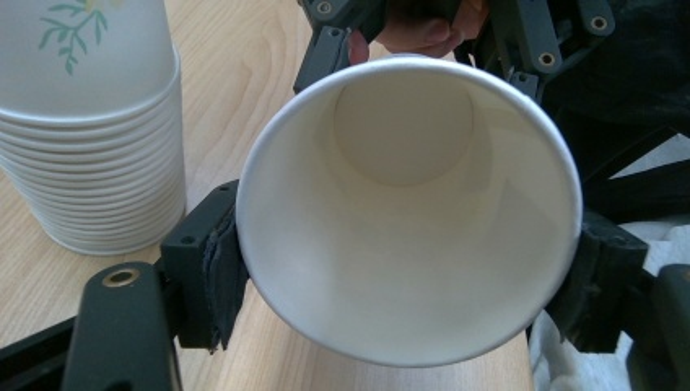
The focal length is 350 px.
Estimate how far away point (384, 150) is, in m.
0.14
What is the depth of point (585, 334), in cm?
7.4
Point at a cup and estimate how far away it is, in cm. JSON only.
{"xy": [410, 202], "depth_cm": 13.6}
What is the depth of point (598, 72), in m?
0.27
